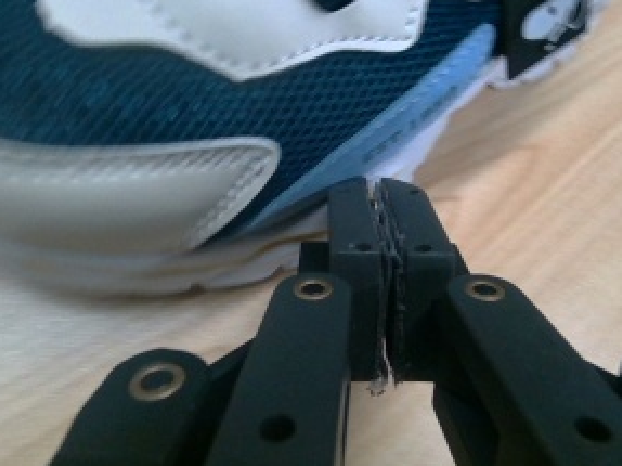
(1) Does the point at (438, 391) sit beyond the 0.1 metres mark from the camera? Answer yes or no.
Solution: no
